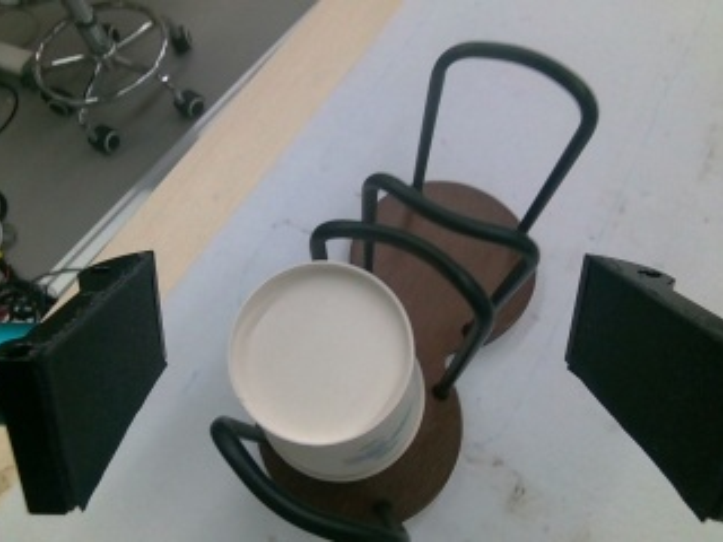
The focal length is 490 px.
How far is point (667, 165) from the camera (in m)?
0.312
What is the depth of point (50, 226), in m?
1.093
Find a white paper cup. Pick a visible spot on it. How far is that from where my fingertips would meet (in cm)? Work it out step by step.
Where the fingertips would meet: pixel (362, 303), depth ~ 11.4 cm
White paper cup: pixel (326, 369), depth ~ 14.1 cm
Forward = object depth - fingertip depth = 14.1 - 11.4 = 2.7 cm
Right of the fingertips ~ -0.8 cm
Down from the fingertips ~ 2.1 cm
Total distance = sqrt(forward**2 + right**2 + down**2) = sqrt(2.7**2 + (-0.8)**2 + 2.1**2) = 3.5 cm
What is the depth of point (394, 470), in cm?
24.4
